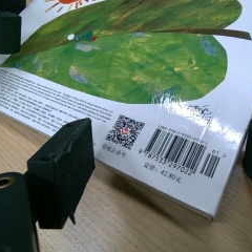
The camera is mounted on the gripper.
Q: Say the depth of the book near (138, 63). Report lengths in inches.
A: It's 4.5 inches away.
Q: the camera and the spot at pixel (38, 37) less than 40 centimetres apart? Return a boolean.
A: true
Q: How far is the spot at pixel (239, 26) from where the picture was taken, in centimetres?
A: The spot at pixel (239, 26) sits about 10.4 centimetres away.
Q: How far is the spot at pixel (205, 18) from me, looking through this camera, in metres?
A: Looks like 0.116 metres.
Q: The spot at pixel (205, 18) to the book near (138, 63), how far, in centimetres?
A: They're about 4.4 centimetres apart.
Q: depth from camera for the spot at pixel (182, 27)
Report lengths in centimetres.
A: 11.8 centimetres from the camera.
